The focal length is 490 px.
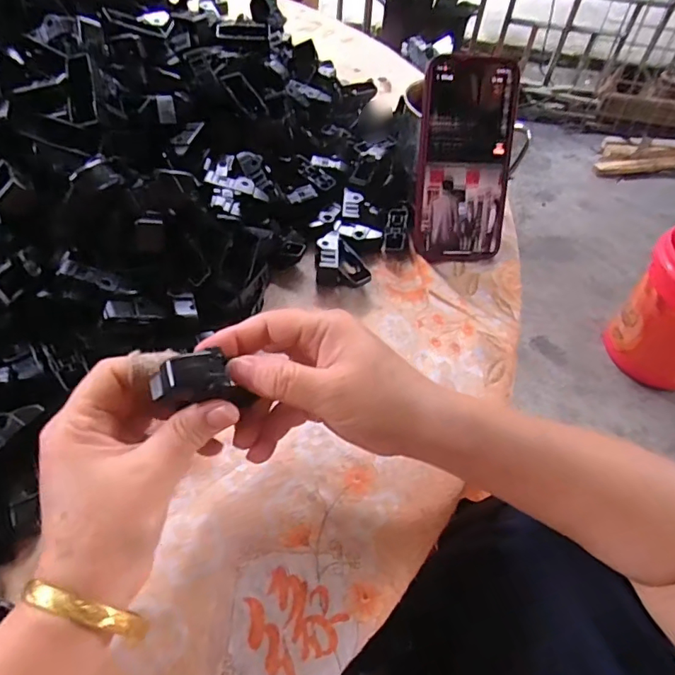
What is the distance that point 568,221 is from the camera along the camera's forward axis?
140.3 centimetres

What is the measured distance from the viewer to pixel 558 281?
132.0 centimetres

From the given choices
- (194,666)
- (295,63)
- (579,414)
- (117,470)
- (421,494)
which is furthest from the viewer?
(579,414)

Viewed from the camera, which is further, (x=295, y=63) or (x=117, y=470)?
(x=295, y=63)

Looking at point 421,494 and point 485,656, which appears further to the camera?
point 485,656

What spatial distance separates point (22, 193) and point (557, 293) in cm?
126.5

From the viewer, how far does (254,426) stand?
25.3cm

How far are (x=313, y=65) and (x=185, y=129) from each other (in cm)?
17.5

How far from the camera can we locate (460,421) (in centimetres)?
24.5

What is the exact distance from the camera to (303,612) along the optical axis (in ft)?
0.87

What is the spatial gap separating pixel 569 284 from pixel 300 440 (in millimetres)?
1217

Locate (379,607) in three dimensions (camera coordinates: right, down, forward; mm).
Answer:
(23, 150, 271)

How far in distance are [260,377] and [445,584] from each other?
271mm

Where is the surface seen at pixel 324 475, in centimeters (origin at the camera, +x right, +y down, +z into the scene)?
(-0.8, 8.8, 31.1)

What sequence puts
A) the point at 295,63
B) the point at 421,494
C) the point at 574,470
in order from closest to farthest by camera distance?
1. the point at 574,470
2. the point at 421,494
3. the point at 295,63

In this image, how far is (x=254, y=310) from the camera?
0.37 m

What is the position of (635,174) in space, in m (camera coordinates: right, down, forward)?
(0.827, -0.452, 1.356)

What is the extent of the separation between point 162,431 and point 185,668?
12.3 cm

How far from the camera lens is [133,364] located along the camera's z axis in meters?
0.24

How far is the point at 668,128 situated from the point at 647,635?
4.843ft

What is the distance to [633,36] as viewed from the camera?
1.30 metres

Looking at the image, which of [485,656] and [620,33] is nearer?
[485,656]

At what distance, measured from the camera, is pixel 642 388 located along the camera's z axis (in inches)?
47.17
